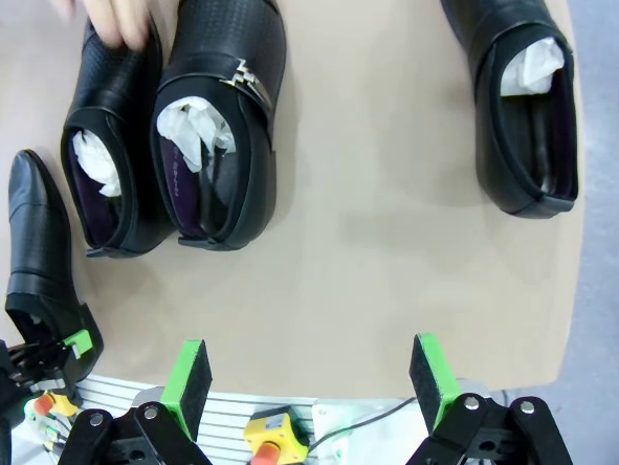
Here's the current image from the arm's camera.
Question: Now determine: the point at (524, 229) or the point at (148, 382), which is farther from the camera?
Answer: point at (148, 382)

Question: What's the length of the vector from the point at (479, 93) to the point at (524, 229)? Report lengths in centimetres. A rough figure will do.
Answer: 14

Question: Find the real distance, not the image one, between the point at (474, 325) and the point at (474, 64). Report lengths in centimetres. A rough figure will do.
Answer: 23

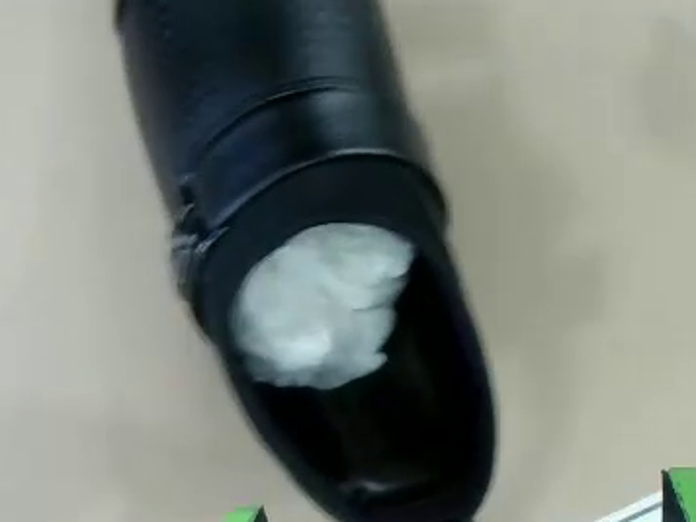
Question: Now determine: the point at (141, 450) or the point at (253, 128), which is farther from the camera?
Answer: point at (141, 450)

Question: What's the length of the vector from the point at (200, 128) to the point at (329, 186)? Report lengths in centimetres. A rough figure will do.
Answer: 4

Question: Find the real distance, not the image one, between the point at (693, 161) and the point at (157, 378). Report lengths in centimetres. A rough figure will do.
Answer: 24

